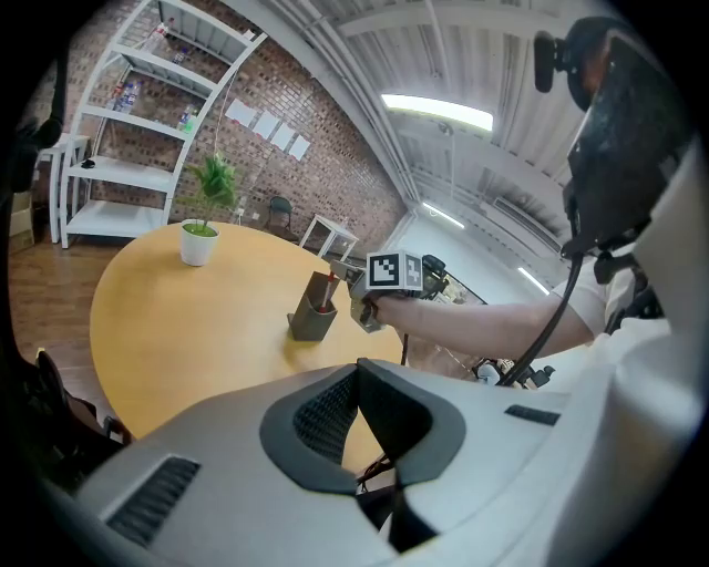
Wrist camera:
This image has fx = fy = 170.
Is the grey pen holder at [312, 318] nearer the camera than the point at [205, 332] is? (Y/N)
N.
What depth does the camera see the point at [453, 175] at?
225.0 centimetres.
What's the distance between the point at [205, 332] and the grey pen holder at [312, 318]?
22.7 centimetres.
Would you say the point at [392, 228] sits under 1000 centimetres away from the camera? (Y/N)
Y.
